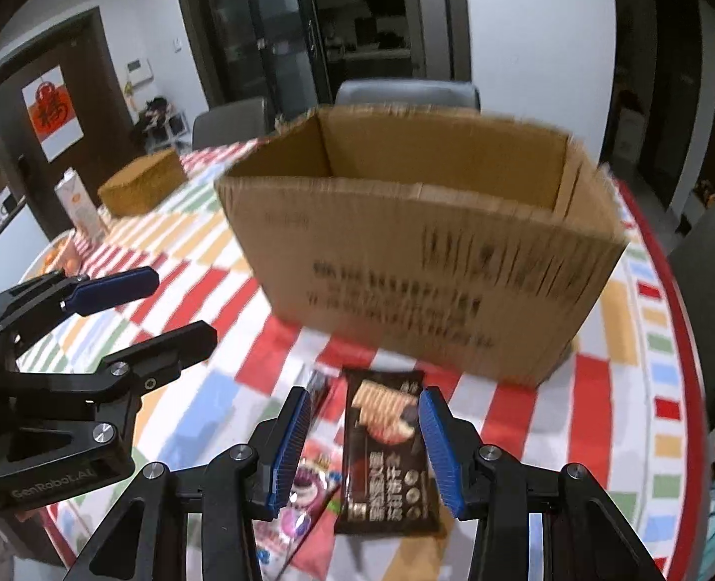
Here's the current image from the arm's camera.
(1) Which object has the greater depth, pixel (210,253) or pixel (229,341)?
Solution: pixel (210,253)
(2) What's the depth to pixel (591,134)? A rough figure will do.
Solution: approximately 35 inches
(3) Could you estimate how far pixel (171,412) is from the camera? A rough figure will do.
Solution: approximately 9 inches
